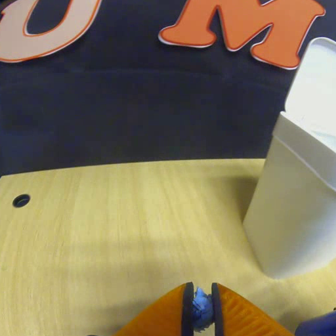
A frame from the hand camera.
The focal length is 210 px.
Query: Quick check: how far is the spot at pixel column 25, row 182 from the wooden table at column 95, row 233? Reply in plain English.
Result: I'd say 301 millimeters.
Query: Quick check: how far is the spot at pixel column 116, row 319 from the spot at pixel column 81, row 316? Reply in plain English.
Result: I'd say 63 millimeters.
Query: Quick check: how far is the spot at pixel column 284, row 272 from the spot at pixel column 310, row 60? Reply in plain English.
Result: I'd say 439 millimeters.
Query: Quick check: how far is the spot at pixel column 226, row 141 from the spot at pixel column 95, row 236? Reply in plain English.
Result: I'd say 469 millimeters.
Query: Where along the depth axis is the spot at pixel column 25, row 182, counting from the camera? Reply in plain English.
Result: About 501 millimeters.
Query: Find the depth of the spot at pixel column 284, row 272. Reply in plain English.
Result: Around 286 millimeters.
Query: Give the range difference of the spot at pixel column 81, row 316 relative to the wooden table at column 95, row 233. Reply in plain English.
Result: Close to -160 millimeters.
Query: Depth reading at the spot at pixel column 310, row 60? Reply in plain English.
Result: It's 259 millimeters away.
